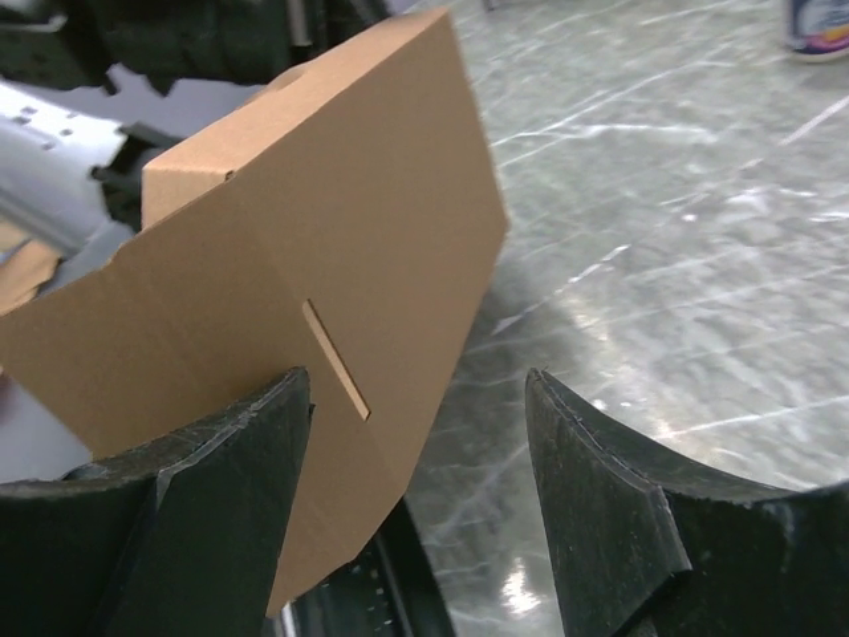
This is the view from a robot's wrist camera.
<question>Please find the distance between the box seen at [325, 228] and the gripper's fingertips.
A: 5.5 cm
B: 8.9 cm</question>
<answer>A: 5.5 cm</answer>
